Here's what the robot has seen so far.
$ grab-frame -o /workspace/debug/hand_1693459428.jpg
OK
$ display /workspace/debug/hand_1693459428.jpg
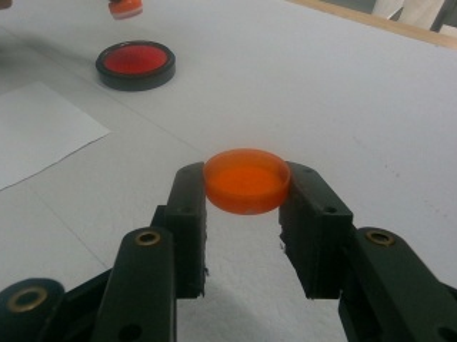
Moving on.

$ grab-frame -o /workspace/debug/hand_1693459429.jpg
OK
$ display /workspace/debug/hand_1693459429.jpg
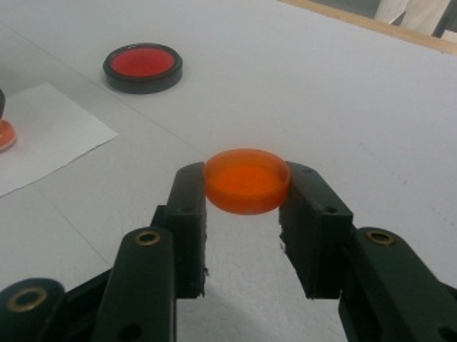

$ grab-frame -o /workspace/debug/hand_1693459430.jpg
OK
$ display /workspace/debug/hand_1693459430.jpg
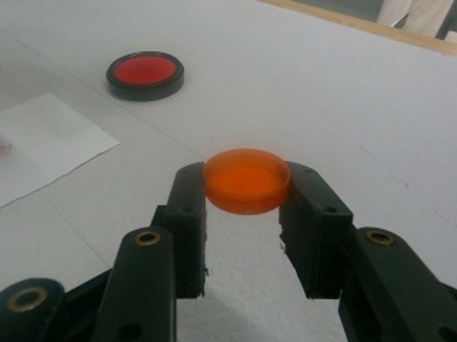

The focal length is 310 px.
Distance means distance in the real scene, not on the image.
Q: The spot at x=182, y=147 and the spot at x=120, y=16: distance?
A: About 27.2 centimetres.
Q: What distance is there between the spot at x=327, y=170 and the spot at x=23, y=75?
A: About 28.3 centimetres.
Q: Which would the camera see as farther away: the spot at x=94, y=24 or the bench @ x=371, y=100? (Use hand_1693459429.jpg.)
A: The spot at x=94, y=24.
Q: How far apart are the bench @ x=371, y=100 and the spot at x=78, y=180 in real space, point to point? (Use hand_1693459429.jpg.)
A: About 24.0 centimetres.
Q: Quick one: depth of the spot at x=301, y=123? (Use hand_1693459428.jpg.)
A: About 23.7 centimetres.
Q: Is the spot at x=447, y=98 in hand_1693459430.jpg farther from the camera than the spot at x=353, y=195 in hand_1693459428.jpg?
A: Yes.
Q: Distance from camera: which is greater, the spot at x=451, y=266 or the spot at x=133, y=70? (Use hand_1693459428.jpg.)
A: The spot at x=133, y=70.
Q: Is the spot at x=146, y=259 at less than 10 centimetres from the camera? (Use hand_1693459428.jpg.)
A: Yes.
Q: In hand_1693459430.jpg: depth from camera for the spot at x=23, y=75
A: About 28.3 centimetres.
